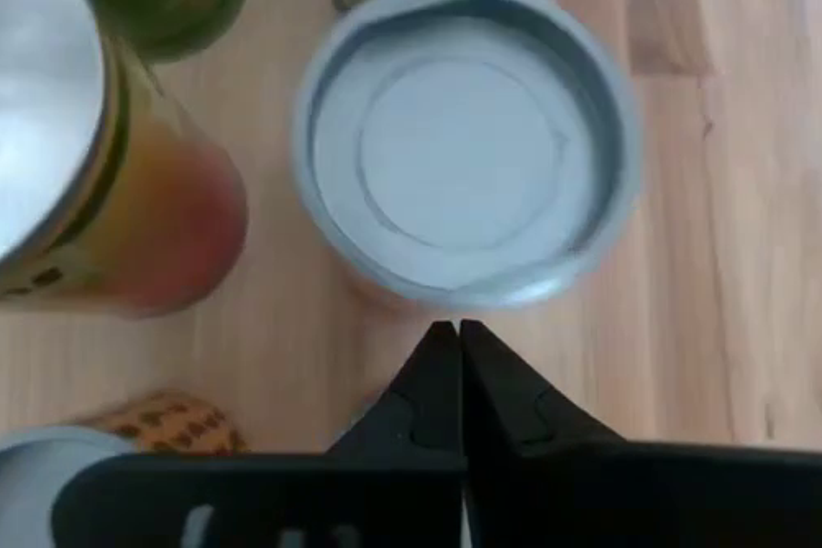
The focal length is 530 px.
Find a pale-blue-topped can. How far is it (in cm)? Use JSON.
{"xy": [465, 140], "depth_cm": 10.4}
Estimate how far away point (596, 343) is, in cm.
22.5
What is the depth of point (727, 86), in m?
0.241
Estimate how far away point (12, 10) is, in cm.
8.1
